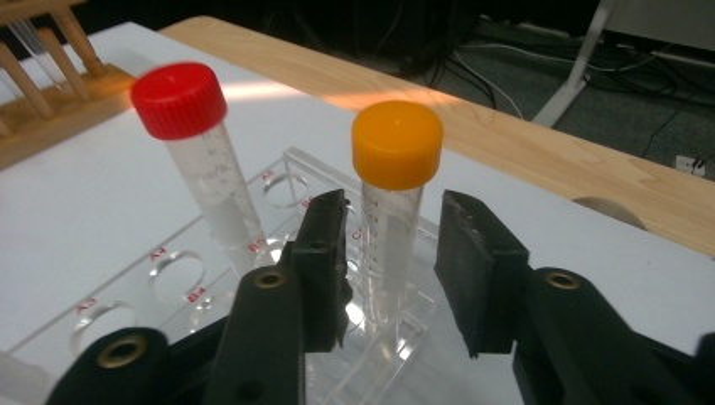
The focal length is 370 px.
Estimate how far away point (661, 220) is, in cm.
23.5
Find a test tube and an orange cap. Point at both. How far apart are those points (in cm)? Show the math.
Test tube: pixel (177, 97), depth: about 8.4 cm
Orange cap: pixel (395, 125), depth: about 8.1 cm
Gap in the image plane: about 5.0 cm
Depth gap = 8.4 - 8.1 = 0.3 cm
Straight-line distance = sqrt(gap in the image plane^2 + depth gap^2) = sqrt(5.0^2 + 0.3^2) = 5.0 cm
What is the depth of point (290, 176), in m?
0.148
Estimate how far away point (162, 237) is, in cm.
21.8
